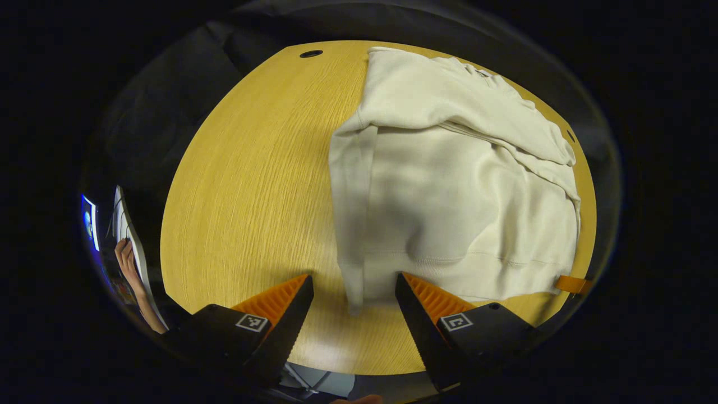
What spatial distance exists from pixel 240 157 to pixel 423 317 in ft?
0.769

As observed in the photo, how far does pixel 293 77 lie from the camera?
18.2cm

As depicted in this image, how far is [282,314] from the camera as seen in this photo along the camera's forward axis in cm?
7.9

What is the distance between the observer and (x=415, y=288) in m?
0.112

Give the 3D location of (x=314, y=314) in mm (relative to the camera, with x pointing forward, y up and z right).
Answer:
(149, -125, -44)

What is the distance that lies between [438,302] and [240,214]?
0.195 m

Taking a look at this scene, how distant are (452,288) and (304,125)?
0.238 metres

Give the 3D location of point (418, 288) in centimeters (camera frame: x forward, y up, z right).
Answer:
(11.3, -6.7, 4.4)

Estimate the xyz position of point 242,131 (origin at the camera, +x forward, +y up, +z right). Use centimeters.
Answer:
(17.1, 10.5, -14.4)

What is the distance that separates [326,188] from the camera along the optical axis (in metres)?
0.161

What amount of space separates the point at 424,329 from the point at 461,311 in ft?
0.082

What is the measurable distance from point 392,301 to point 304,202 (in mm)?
135

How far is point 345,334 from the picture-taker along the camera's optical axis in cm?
14.6

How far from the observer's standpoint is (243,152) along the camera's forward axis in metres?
0.167

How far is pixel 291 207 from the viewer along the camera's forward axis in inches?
6.25

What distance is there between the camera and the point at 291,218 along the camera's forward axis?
0.158 m

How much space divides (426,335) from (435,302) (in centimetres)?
2.8

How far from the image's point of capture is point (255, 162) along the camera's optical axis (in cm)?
16.5
